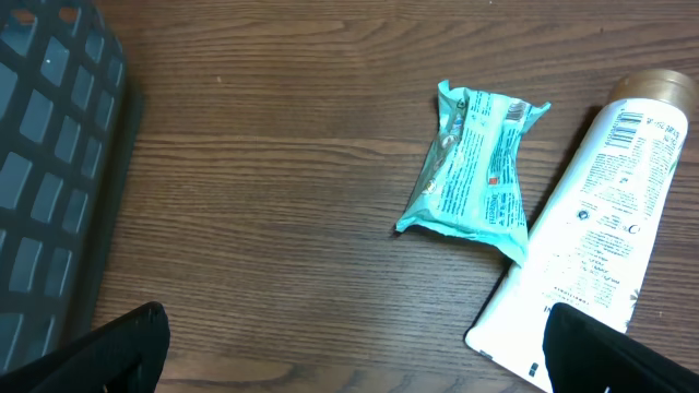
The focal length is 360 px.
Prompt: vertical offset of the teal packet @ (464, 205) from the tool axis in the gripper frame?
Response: down by 2.8 cm

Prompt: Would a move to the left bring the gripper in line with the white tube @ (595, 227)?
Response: no

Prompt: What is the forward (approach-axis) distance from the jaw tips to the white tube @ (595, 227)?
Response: about 10.8 cm

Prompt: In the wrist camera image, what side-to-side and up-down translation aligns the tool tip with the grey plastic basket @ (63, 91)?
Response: left by 16.2 cm, up by 3.9 cm

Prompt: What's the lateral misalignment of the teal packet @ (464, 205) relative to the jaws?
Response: right by 7.0 cm

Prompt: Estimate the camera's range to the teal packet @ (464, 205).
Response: about 21.8 cm

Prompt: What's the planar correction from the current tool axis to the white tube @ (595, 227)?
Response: right by 14.5 cm, down by 3.5 cm

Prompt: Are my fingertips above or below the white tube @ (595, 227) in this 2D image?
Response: below

